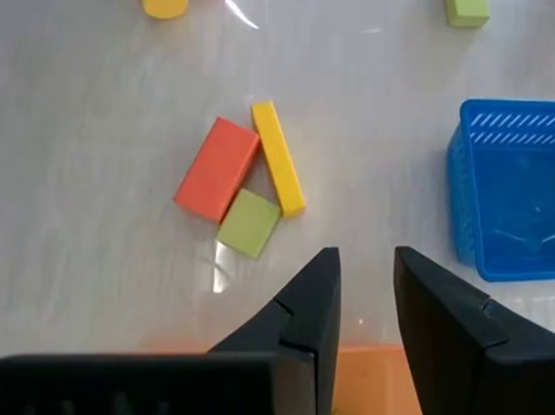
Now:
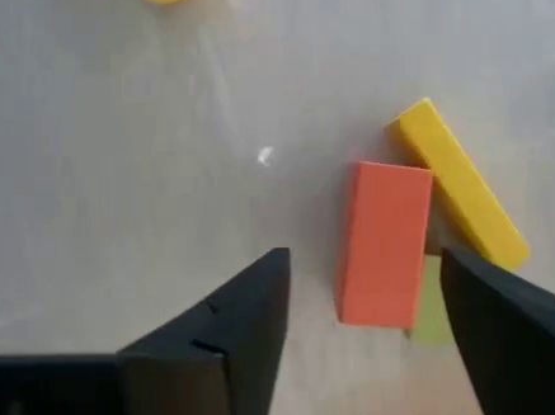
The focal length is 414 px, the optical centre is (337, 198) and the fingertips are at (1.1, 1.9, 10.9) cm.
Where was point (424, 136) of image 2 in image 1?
[262, 118]
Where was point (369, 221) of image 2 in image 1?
[211, 148]
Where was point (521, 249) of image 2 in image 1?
[299, 200]
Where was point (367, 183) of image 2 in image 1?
[218, 127]
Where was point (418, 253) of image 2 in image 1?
[234, 176]
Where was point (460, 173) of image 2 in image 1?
[275, 143]
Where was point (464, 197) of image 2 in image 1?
[273, 158]
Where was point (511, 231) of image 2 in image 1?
[295, 187]
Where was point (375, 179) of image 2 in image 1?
[223, 127]
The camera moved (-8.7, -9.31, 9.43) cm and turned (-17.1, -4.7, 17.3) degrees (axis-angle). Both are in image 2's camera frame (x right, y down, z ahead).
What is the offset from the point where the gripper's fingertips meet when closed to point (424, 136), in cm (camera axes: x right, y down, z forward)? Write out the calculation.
In image 1: (262, 118)
Lens distortion: small
With the camera's turn undone = (262, 118) rotated by (17.1, 4.7, -17.3) degrees = (249, 6)
Disparity in x = 249 − 424 = -175 px
Pixels from centre = 249 − 337 = -88 px
Depth = (focal length × move right − pixels from centre × move ahead) / disparity = (414 × (-8.7) − (-88) × 9.43) / (-175) = (-3601.8 − (-829.84)) / (-175) = -2771.96 / (-175) = 15.8 cm
Right of the camera = (x − centre x) × depth / focal length = (424 − 337) × 15.8 / 414 = 3.3 cm
Down from the camera = (y − centre y) × depth / focal length = (136 − 198) × 15.8 / 414 = -2.4 cm
Offset = (right, down, depth) − fingertips = (3.3, -2.4, 15.8) − (1.1, 1.9, 10.9) = (2.2, -4.3, 4.9) cm
Between the fingers? no
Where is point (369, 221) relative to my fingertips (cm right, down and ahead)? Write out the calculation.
In image 1: (211, 148)
Lens distortion: small
With the camera's turn undone = (211, 148) rotated by (17.1, 4.7, -17.3) degrees = (211, 57)
Disparity in y = 57 − 221 = -164 px
Pixels from centre = 57 − 198 = -141 px
Depth = (focal length × move down − pixels from centre × move ahead) / disparity = (414 × (-9.31) − (-141) × 9.43) / (-164) = (-3854.34 − (-1329.63)) / (-164) = -2524.71 / (-164) = 15.4 cm
Right of the camera = (x − centre x) × depth / focal length = (369 − 337) × 15.4 / 414 = 1.2 cm
Down from the camera = (y − centre y) × depth / focal length = (221 − 198) × 15.4 / 414 = 0.9 cm
Offset = (right, down, depth) − fingertips = (1.2, 0.9, 15.4) − (1.1, 1.9, 10.9) = (0.1, -1.0, 4.5) cm
Between the fingers? no
